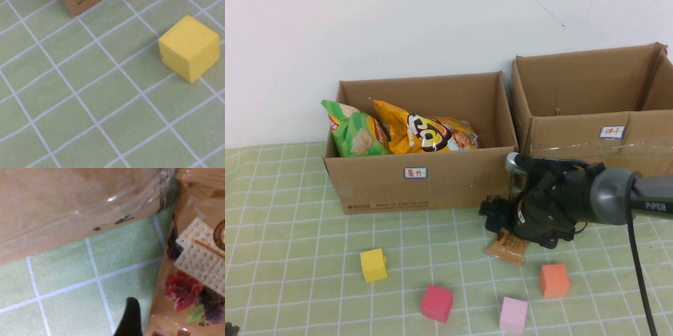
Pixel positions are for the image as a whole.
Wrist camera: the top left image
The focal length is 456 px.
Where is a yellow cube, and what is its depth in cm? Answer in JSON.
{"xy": [188, 47], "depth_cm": 38.0}
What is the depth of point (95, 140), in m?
0.398
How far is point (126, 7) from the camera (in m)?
0.469
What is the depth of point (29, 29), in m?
0.488
